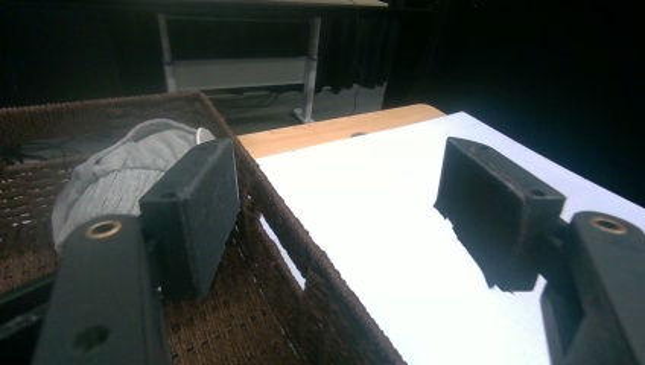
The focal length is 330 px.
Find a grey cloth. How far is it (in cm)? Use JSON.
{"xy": [110, 180], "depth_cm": 24.5}
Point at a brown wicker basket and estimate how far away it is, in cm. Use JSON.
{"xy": [262, 323], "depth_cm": 26.8}
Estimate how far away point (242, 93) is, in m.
2.107
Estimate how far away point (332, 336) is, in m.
0.190
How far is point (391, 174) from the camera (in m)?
0.473
